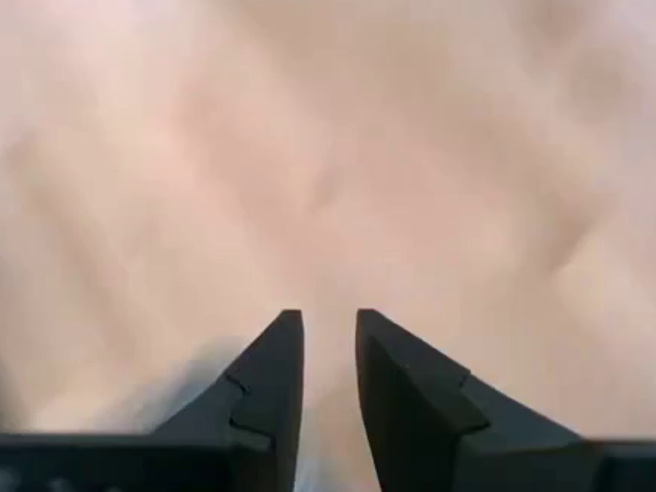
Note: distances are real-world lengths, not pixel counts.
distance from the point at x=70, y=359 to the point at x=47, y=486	12 in
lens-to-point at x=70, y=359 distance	11 in
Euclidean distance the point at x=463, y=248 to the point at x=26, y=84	13 in
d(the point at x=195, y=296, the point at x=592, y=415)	9 in
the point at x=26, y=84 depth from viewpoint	13 in
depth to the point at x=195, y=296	12 in
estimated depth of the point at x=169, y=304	12 in
